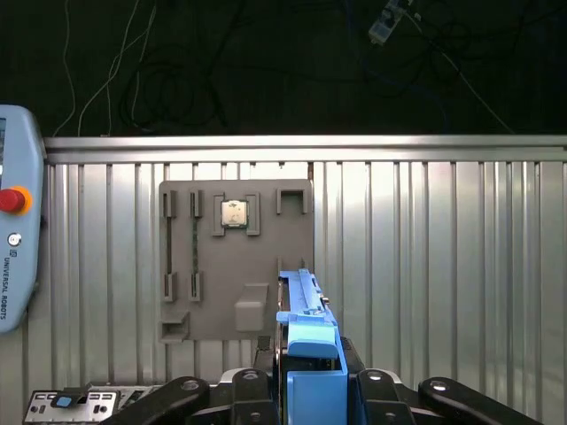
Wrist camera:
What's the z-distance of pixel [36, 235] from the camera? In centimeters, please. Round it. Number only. 45
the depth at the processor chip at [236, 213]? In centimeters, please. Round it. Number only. 46
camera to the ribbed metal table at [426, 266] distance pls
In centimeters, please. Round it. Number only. 48
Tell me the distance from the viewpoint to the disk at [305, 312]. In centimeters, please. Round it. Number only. 16
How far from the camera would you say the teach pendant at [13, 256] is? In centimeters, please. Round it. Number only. 44
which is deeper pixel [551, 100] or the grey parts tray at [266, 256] pixel [551, 100]
